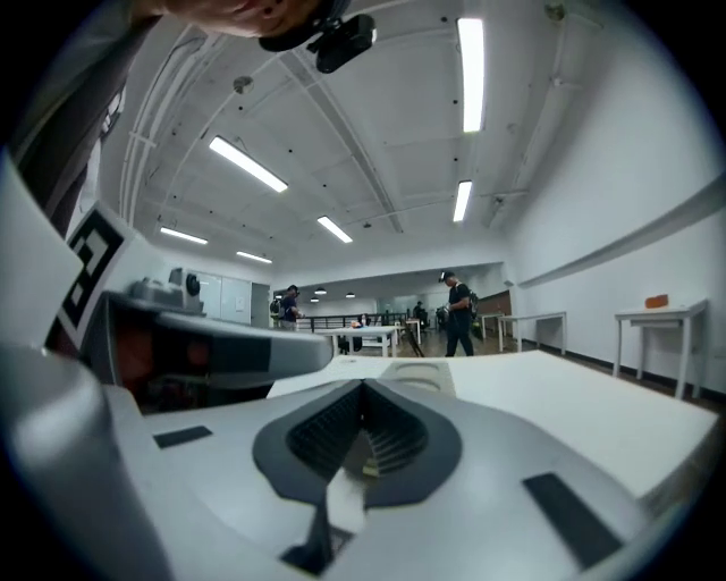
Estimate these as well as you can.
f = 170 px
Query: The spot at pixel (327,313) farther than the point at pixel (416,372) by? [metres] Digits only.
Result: 5.48
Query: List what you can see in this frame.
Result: A grey gripper with black ribbed fingers, white tables, a black-and-white marker, a few people and ceiling lights.
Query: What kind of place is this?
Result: A large white indoor room
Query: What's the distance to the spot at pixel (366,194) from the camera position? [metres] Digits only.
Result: 3.36
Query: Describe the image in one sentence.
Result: A fisheye view over a gripper's closed black fingers shows a white tabletop in a bright room, with people standing among tables in the background and part of a person's head at the top edge.
